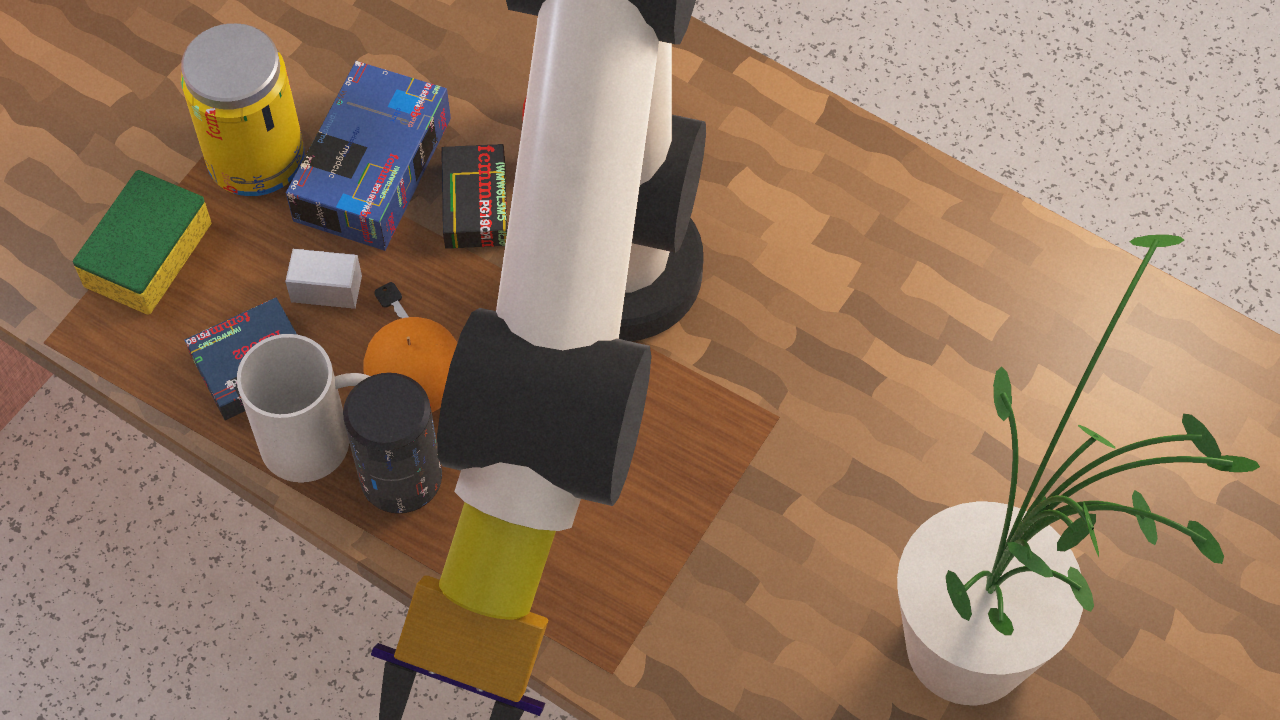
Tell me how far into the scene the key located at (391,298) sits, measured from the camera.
5.9 feet
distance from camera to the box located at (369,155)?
6.0 feet
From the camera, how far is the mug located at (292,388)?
5.7 feet
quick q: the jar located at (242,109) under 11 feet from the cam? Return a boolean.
true
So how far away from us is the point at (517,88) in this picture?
6.3 feet
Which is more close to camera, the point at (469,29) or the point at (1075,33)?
the point at (469,29)
